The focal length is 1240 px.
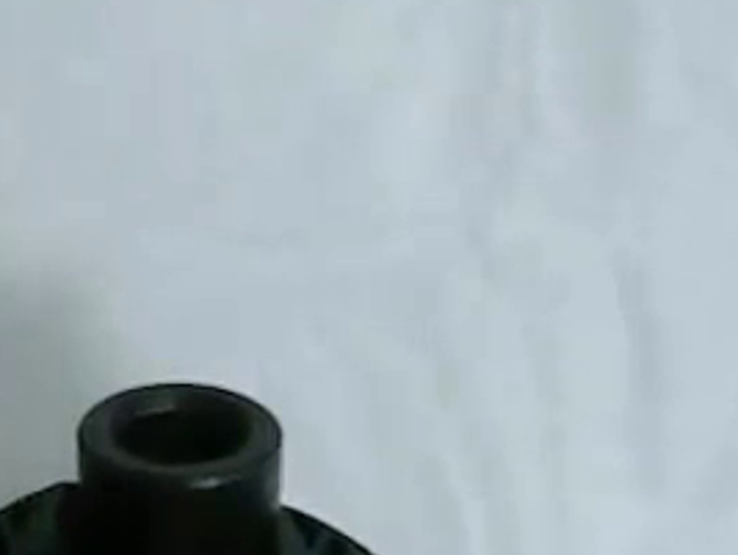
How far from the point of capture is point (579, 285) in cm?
15.2

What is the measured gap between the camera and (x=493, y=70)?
152mm

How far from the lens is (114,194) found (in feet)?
0.483

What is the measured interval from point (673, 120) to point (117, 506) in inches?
3.19

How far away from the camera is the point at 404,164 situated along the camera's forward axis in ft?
0.495

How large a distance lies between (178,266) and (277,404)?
2.0 centimetres

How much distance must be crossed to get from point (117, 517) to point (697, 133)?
0.272 ft

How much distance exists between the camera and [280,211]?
0.489ft

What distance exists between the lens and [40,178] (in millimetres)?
146

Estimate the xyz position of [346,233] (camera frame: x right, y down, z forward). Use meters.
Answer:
(-0.003, -0.005, 0.150)

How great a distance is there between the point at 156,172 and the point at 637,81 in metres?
0.058

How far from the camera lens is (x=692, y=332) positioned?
15.3 cm

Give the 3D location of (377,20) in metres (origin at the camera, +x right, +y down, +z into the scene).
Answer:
(0.001, -0.030, 0.151)

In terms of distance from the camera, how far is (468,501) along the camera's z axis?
0.491ft

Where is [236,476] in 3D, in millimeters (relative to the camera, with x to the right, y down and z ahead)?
(-12, 19, 116)

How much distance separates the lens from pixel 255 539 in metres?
0.120

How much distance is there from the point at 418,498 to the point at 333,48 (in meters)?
0.055
